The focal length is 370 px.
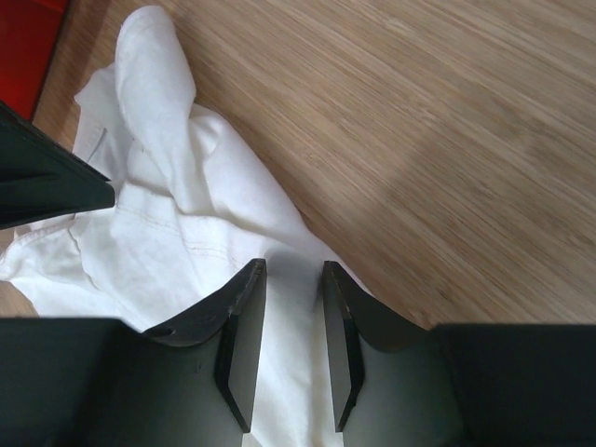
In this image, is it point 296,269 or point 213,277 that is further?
point 213,277

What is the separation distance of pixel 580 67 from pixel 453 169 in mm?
51

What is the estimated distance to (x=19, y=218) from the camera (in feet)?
0.627

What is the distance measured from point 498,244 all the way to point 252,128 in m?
0.127

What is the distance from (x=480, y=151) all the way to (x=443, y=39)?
0.153 feet

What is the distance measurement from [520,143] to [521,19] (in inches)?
1.74

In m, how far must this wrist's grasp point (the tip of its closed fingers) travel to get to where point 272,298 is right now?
0.017

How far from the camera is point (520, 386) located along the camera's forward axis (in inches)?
1.23

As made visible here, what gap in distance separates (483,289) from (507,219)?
28 mm

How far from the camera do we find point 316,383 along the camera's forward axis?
0.500ft

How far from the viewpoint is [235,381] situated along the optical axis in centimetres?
8.2

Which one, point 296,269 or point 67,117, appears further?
point 67,117

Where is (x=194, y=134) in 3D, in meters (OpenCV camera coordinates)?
(-0.050, -0.042, 0.173)

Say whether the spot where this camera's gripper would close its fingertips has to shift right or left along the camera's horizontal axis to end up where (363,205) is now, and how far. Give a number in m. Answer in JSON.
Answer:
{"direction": "right", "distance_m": 0.031}

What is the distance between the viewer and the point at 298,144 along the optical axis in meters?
0.177

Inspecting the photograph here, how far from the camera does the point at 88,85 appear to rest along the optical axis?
0.238m

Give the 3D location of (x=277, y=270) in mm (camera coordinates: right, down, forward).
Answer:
(-9, 20, 154)

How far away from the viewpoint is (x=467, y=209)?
142 mm

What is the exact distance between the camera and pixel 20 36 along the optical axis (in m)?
0.252

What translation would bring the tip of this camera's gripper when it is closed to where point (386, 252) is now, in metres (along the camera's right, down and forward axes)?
(0.041, -0.005, 0.009)

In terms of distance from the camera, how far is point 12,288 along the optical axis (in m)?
0.335

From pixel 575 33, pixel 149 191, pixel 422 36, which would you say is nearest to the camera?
pixel 575 33

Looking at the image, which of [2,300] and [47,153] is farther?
[2,300]

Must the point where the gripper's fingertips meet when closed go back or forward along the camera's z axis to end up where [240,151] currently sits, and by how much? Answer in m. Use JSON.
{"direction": "forward", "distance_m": 0.021}

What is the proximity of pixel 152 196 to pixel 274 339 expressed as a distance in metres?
0.111

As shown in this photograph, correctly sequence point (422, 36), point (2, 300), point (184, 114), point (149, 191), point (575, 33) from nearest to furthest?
point (575, 33), point (422, 36), point (184, 114), point (149, 191), point (2, 300)

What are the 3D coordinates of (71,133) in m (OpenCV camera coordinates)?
(-0.172, -0.068, 0.273)
